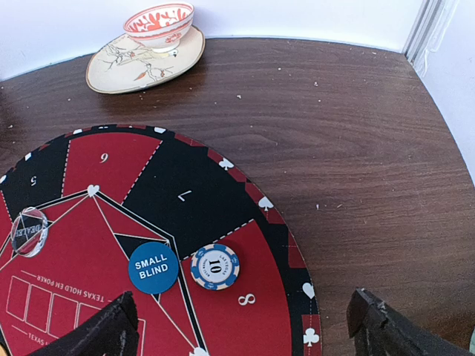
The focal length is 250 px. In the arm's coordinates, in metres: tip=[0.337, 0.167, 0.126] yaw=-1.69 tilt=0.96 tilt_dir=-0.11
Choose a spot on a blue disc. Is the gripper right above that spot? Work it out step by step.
Blue disc: at (154, 267)
Where the gripper would land: (248, 312)
Offset right in the picture ~ -0.083 m
Offset up in the picture ~ 0.036 m
Picture right, in the arm's axes = (cos(yaw), sin(yaw)) = (cos(-1.69), sin(-1.69)) = (-0.119, -0.993)
Picture up, in the arm's axes = (-sin(yaw), cos(yaw)) = (0.993, -0.119)
Move = offset right * picture right + offset up * picture up = -0.083 * (-0.119, -0.993) + 0.036 * (0.993, -0.119) = (0.046, 0.078) m
New position = tip + move = (0.337, 0.167) + (0.046, 0.078) = (0.383, 0.245) m
Length of the move = sqrt(0.046**2 + 0.078**2) = 0.091 m
Lined up (within 0.02 m)? 0.091 >= 0.02, so no
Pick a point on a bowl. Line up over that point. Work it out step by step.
Bowl: at (167, 29)
Where the gripper would land: (248, 312)
Offset right in the picture ~ -0.104 m
Offset up in the picture ~ 0.332 m
Picture right, in the arm's axes = (cos(yaw), sin(yaw)) = (cos(-1.69), sin(-1.69)) = (-0.119, -0.993)
Picture up, in the arm's axes = (-sin(yaw), cos(yaw)) = (0.993, -0.119)
Move = offset right * picture right + offset up * picture up = -0.104 * (-0.119, -0.993) + 0.332 * (0.993, -0.119) = (0.342, 0.064) m
New position = tip + move = (0.337, 0.167) + (0.342, 0.064) = (0.679, 0.231) m
Length of the move = sqrt(0.342**2 + 0.064**2) = 0.348 m
Lined up to begin with (within 0.02 m)? 0.348 >= 0.02, so no
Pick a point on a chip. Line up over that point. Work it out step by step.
Chip: at (215, 262)
Where the gripper would land: (248, 312)
Offset right in the picture ~ -0.027 m
Offset up in the picture ~ 0.042 m
Picture right, in the arm's axes = (cos(yaw), sin(yaw)) = (cos(-1.69), sin(-1.69)) = (-0.119, -0.993)
Picture up, in the arm's axes = (-sin(yaw), cos(yaw)) = (0.993, -0.119)
Move = offset right * picture right + offset up * picture up = -0.027 * (-0.119, -0.993) + 0.042 * (0.993, -0.119) = (0.045, 0.022) m
New position = tip + move = (0.337, 0.167) + (0.045, 0.022) = (0.382, 0.189) m
Length of the move = sqrt(0.045**2 + 0.022**2) = 0.050 m
Lined up to begin with (within 0.02 m)? 0.050 >= 0.02, so no
